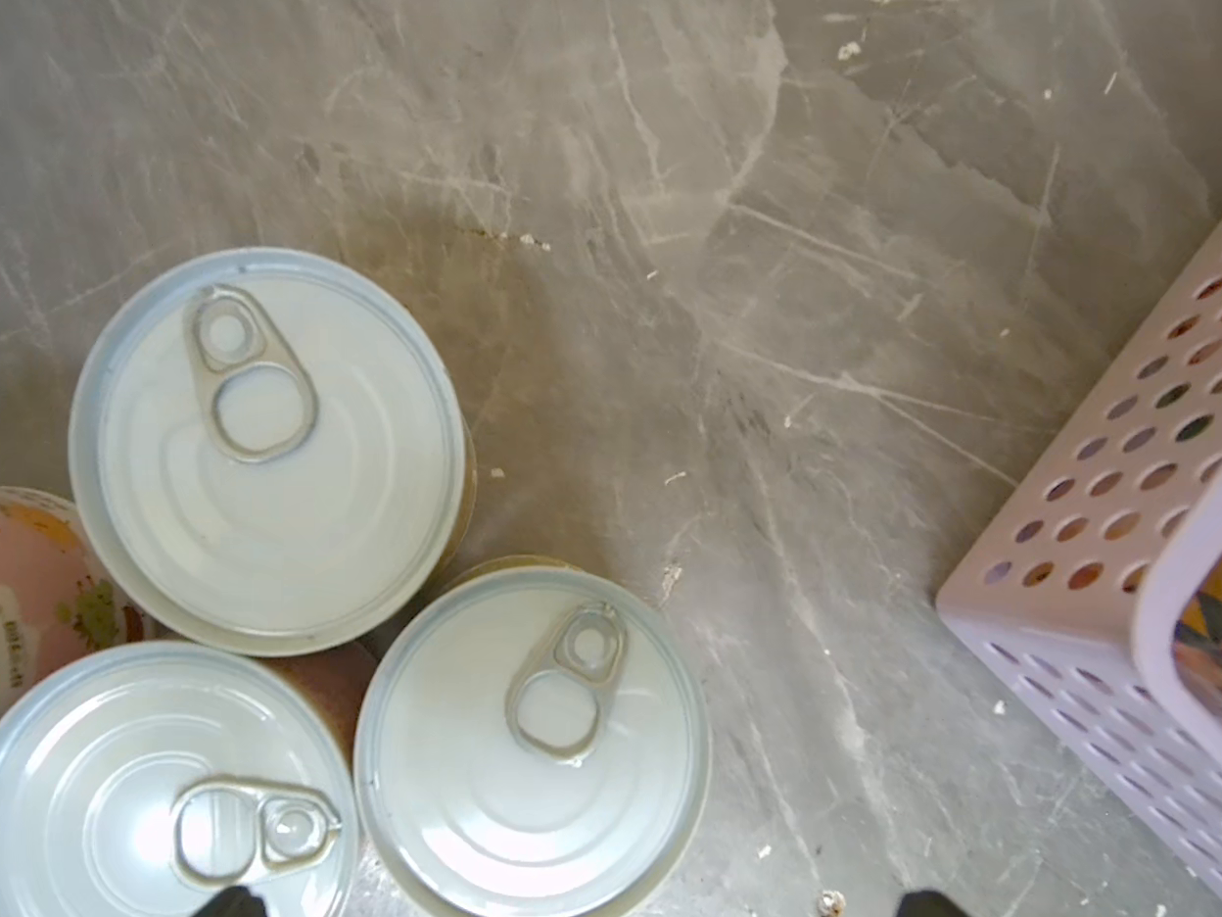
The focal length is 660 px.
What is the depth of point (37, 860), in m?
0.126
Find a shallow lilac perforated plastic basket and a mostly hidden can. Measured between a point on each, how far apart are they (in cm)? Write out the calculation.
Shallow lilac perforated plastic basket: at (1188, 407), depth ~ 16.6 cm
Mostly hidden can: at (267, 435), depth ~ 13.2 cm
Offset in the image plane ~ 21.7 cm
Depth offset = 16.6 - 13.2 = 3.4 cm
Straight-line distance = sqrt(offset in the image plane**2 + depth offset**2) = sqrt(21.7**2 + 3.4**2) = 22.0 cm
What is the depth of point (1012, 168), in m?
0.211
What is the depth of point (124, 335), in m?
0.126
